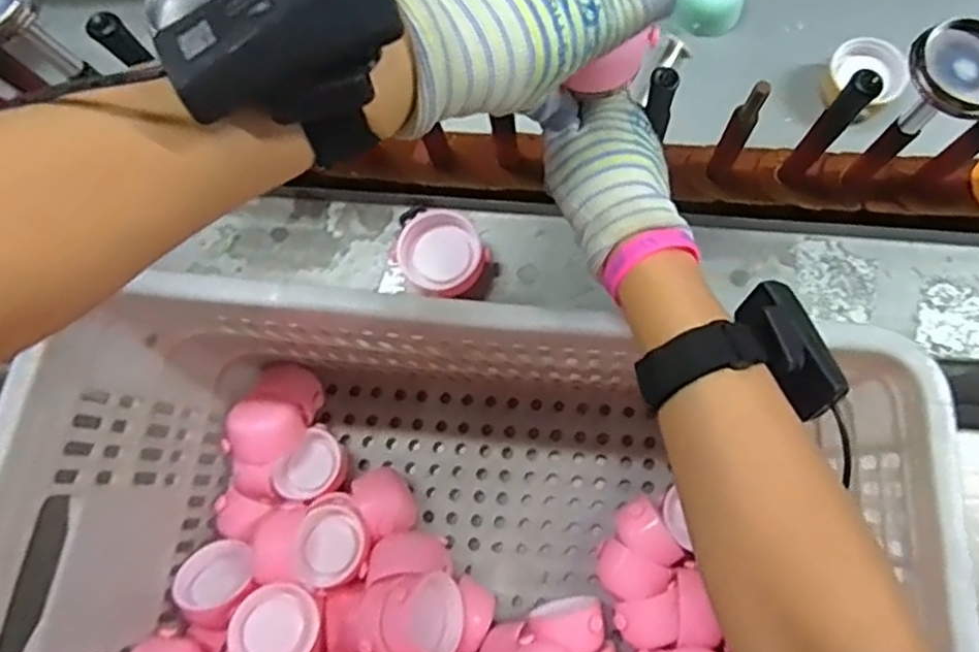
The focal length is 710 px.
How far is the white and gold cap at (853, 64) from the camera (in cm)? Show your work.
Endpoints: (822, 83), (909, 83)
Real size: about 6.9 cm
Apparent size = 909 - 822 = 87 px
Depth = focal length * real size / apparent size = 710 * 6.9 / 87 = 56.3 cm
